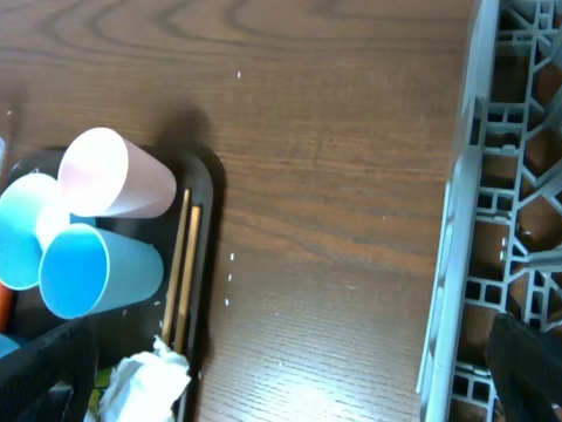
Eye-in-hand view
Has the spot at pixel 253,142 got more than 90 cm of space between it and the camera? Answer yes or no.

No

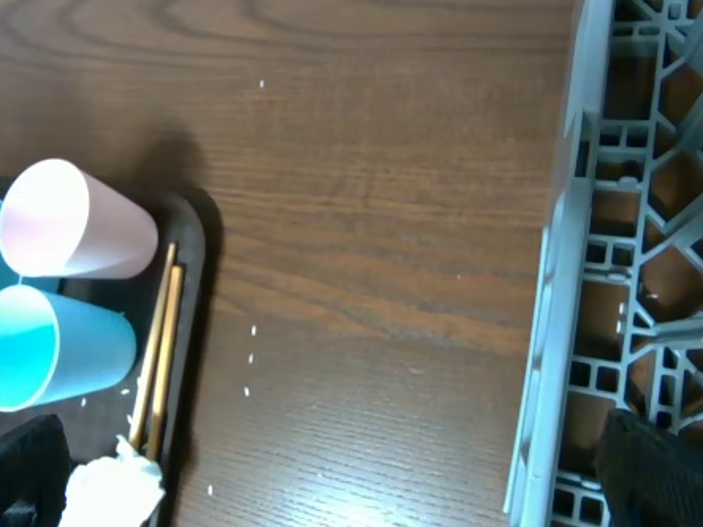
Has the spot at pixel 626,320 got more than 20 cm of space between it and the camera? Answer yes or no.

Yes

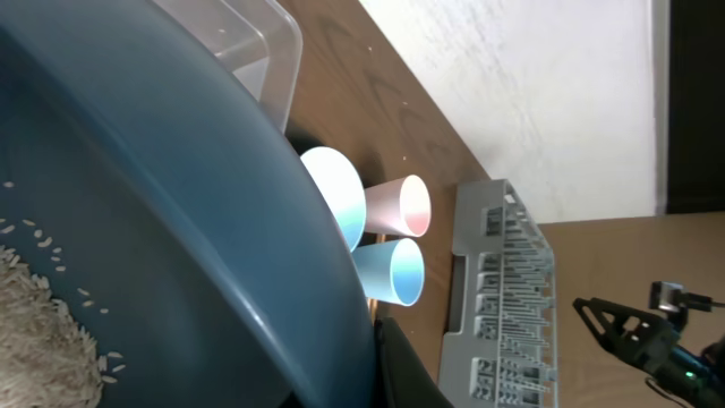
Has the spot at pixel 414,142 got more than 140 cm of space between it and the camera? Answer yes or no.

No

